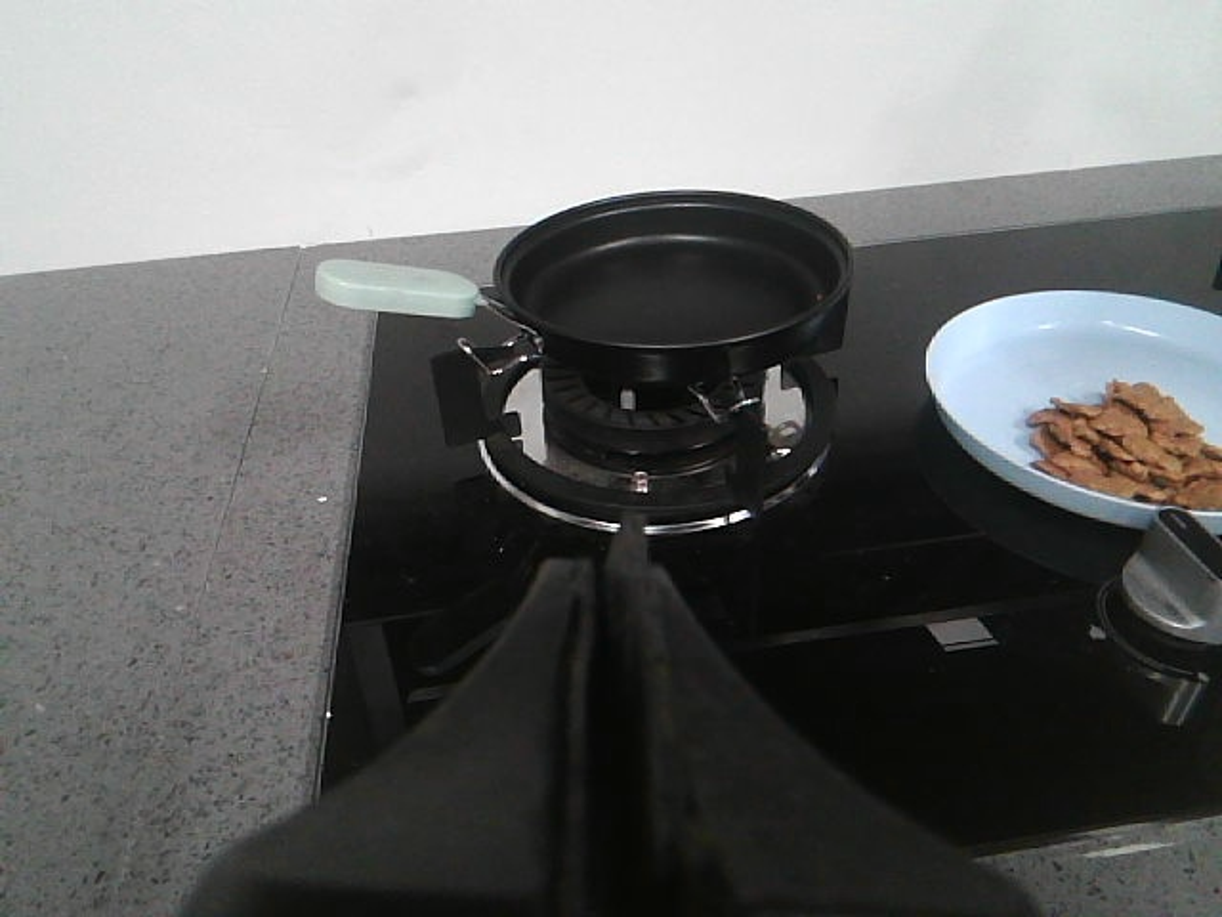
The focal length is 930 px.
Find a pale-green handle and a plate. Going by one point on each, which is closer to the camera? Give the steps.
Pale-green handle: at (392, 287), depth ≈ 37.1 cm
Plate: at (1012, 363), depth ≈ 49.5 cm
Compare the depths: 37.1 < 49.5
Closer: pale-green handle
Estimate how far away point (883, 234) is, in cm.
66.0
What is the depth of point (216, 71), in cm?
61.0
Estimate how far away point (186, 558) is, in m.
0.418
